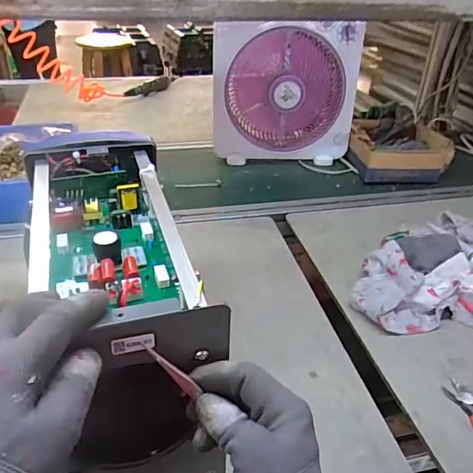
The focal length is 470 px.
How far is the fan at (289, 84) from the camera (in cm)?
109.6
